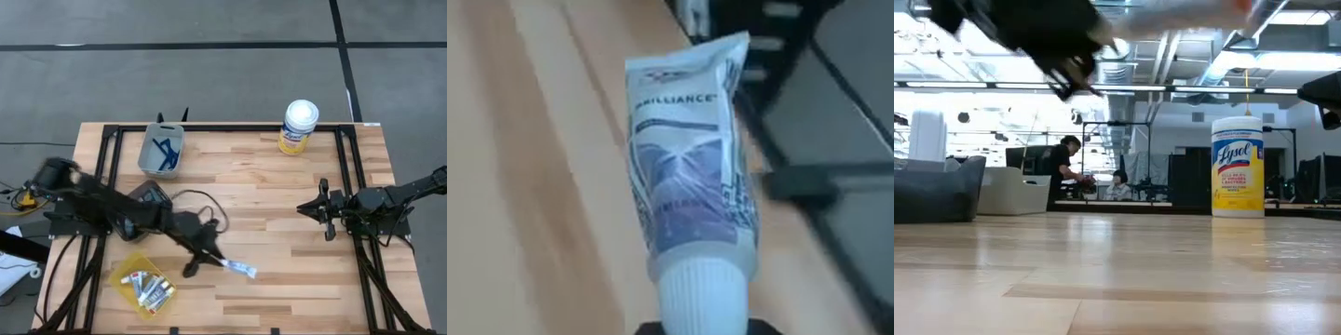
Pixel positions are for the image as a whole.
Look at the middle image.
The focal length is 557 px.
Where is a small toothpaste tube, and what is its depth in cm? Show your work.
Pixel: (692, 166)
Endpoints: (638, 212), (756, 205)
Span in pixels = √((756 - 638)² + (212 - 205)²) = 118 px
Real span ≈ 2.3 cm
Depth = focal length · real span / span in pixels = 557 · 2.3 / 118 = 10.9 cm
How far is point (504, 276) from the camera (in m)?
0.259
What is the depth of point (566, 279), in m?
0.267
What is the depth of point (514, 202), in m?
0.288
